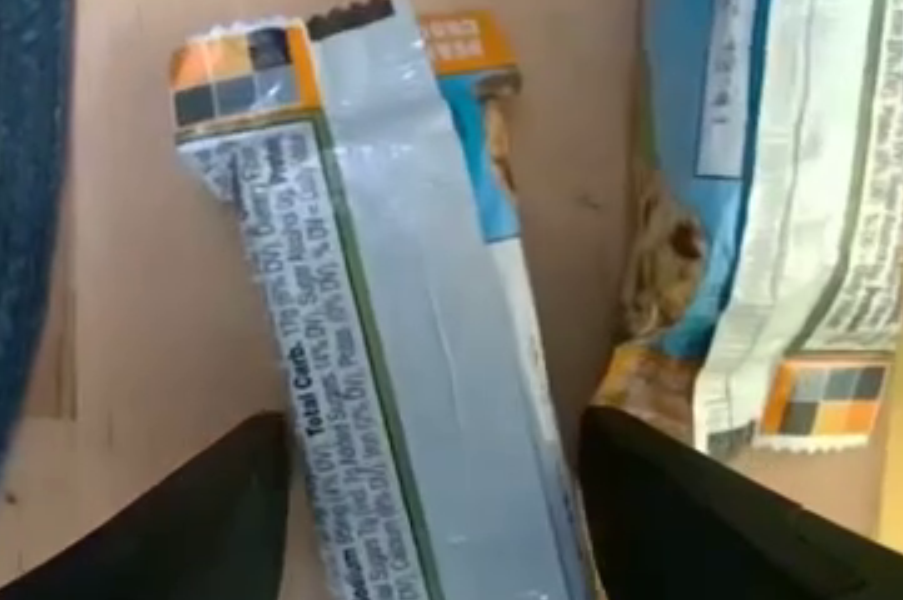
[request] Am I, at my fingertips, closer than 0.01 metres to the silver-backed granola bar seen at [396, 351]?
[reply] No
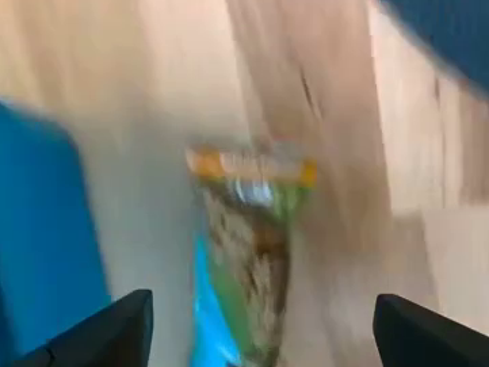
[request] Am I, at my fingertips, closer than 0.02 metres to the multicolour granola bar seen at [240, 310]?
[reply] No
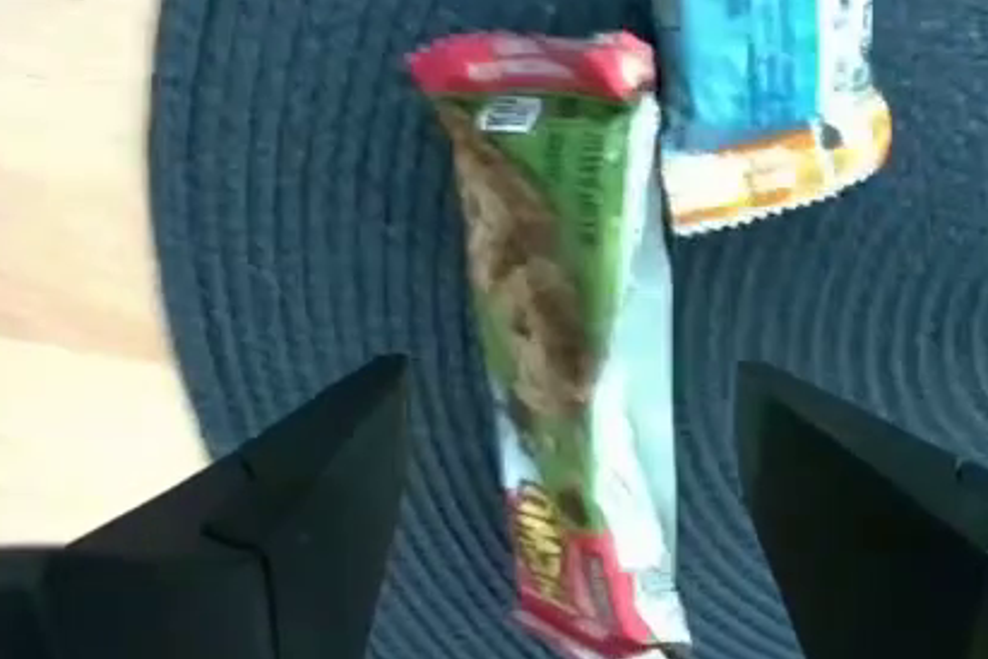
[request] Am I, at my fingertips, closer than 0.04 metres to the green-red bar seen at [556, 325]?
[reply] Yes
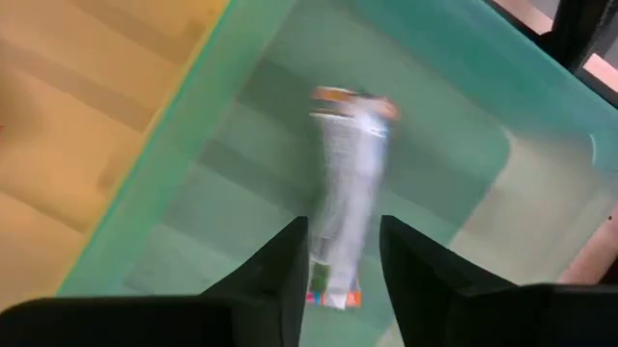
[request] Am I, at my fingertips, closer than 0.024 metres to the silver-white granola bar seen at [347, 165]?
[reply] No
